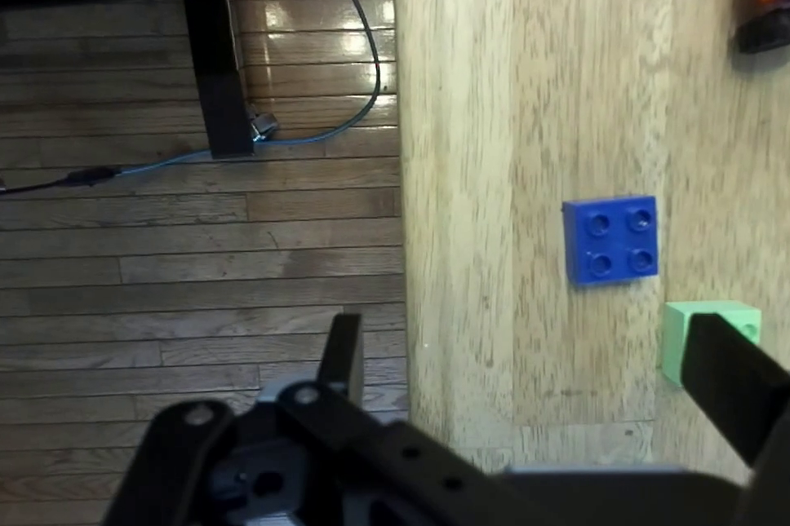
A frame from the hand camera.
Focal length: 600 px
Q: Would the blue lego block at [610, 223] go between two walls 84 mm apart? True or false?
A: true
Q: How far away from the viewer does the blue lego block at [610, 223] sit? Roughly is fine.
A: about 23 cm
